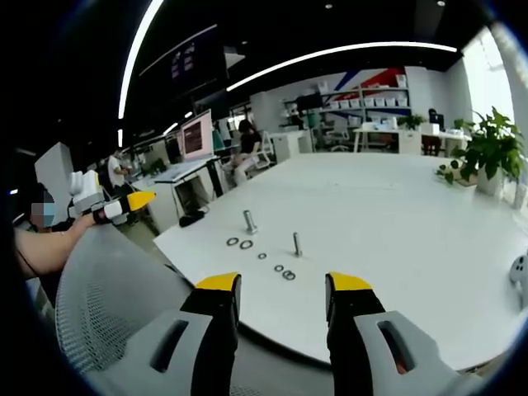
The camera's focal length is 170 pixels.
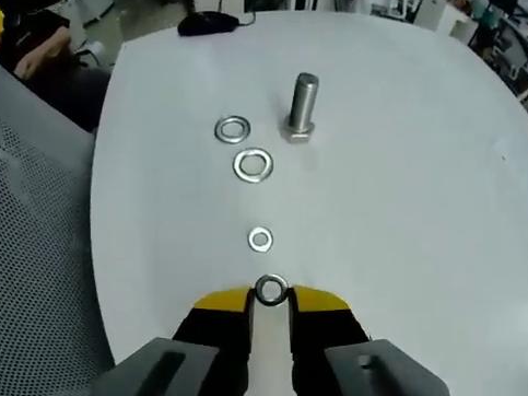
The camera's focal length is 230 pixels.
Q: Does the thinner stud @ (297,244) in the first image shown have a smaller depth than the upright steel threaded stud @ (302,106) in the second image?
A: No
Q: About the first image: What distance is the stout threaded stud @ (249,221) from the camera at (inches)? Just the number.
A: 18.3
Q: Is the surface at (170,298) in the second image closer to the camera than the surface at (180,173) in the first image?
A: Yes
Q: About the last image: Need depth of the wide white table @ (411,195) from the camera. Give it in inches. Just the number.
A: 7.8
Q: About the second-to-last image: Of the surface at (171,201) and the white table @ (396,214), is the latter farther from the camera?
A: No
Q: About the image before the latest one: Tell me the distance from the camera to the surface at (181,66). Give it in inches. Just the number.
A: 25.3
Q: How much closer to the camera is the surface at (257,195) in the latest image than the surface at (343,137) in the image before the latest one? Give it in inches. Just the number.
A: 172.3
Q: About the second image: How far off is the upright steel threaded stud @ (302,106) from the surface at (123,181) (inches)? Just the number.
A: 7.2
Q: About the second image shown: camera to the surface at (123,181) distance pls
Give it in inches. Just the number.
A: 7.8
